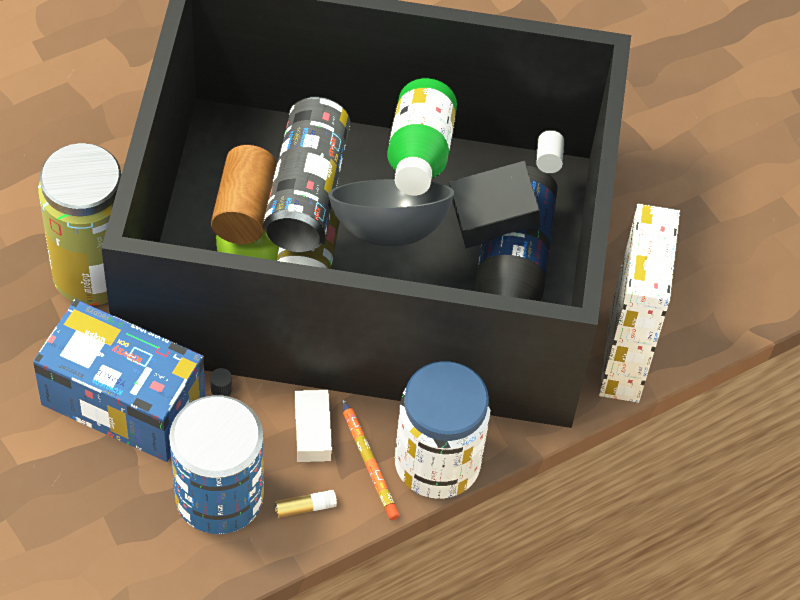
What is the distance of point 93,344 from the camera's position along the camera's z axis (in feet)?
5.673

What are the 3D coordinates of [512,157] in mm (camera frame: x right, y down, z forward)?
(105, -133, 1943)

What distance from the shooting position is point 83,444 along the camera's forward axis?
176.4cm

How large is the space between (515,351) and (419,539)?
3.466 feet

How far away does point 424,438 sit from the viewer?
1.673 metres

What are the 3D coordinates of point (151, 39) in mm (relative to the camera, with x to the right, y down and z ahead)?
(-238, -250, 2000)

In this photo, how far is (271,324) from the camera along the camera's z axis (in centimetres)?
172.7

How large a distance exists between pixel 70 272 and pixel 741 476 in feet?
4.191

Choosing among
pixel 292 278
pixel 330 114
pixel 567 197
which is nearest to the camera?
pixel 292 278

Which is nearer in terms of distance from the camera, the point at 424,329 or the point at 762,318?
the point at 424,329

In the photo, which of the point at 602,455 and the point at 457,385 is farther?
the point at 602,455

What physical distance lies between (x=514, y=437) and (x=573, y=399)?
0.221ft

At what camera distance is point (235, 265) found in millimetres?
1665

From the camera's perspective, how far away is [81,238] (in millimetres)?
1741

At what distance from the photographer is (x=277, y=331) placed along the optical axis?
1735 mm

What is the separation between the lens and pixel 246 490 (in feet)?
5.492

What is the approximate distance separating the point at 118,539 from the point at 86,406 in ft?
0.376
